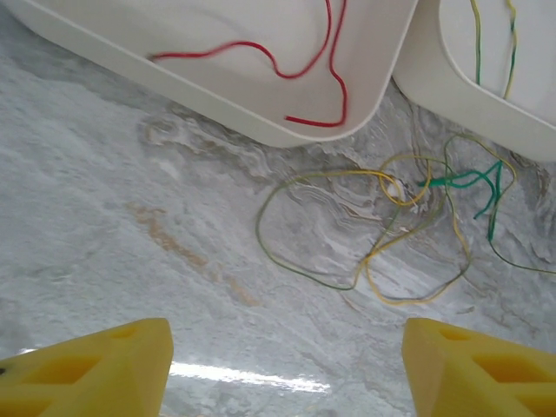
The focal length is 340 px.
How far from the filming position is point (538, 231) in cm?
37.9

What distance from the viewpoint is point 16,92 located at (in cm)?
22.1

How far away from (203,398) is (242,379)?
3.2 centimetres

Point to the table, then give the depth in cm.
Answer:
[252,377], 27.3 cm

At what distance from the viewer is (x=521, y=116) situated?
26.9 cm

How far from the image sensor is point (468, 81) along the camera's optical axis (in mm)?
246

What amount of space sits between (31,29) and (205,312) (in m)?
0.221

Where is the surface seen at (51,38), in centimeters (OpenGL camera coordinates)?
(-14.2, 10.5, -20.7)

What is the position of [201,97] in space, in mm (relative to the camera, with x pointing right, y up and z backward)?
(-47, 65, -198)

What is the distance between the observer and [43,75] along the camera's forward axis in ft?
0.740

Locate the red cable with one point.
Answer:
[217,49]

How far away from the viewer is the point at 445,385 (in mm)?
71

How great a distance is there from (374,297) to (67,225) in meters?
0.254

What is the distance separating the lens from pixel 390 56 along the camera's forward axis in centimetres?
22.6

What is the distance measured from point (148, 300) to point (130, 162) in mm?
100

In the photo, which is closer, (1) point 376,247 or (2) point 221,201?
(2) point 221,201

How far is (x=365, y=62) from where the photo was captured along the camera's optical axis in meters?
0.256

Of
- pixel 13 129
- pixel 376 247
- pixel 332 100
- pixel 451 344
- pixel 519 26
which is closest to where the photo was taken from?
pixel 451 344

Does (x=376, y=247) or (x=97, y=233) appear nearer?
(x=97, y=233)
